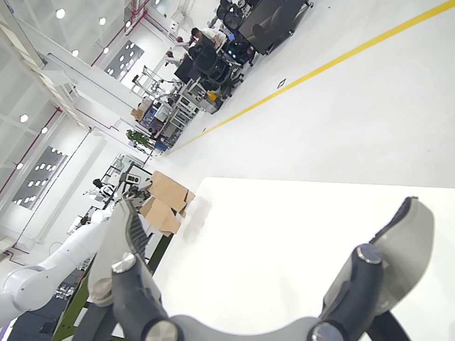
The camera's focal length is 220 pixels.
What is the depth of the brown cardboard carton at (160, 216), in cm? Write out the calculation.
Real size ~ 7.8 cm
Opposite edges: (153, 226), (169, 206)
Size in the image = sqrt((169 - 153)**2 + (226 - 206)**2) = 26 px
Distance = focal length * real size / size in the image = 220 * 7.8 / 26 = 66.0 cm
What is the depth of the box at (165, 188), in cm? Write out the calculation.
Real size ~ 14.7 cm
Opposite edges: (152, 180), (187, 203)
Size in the image = sqrt((187 - 152)**2 + (203 - 180)**2) = 42 px
Distance = focal length * real size / size in the image = 220 * 14.7 / 42 = 77.0 cm
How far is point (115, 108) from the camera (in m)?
3.976
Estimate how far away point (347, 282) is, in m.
0.070
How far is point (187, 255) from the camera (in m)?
0.652
